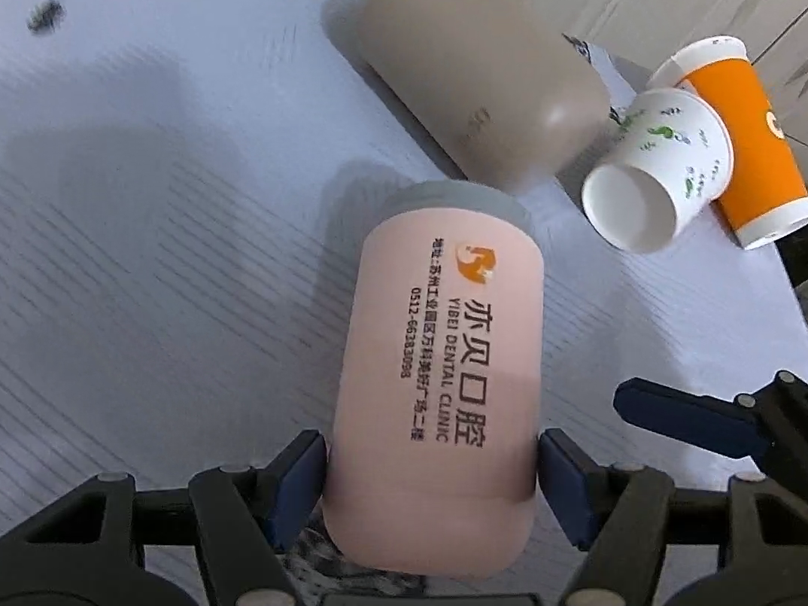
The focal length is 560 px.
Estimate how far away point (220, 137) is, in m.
0.21
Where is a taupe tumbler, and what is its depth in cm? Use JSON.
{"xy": [480, 79], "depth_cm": 20.6}
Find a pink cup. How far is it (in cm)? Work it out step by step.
Pixel: (438, 388)
Opposite edges: (344, 365), (539, 391)
Apparent size = √((539 - 344)² + (391 - 365)²) = 197 px
Actual size ≈ 5.2 cm
Distance from the camera = focal length · actual size / apparent size = 560 · 5.2 / 197 = 14.8 cm
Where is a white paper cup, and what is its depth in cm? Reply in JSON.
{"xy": [660, 177], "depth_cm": 23.7}
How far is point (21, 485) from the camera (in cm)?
13.0
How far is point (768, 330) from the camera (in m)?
0.31
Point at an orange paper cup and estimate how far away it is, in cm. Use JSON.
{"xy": [751, 147], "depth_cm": 30.5}
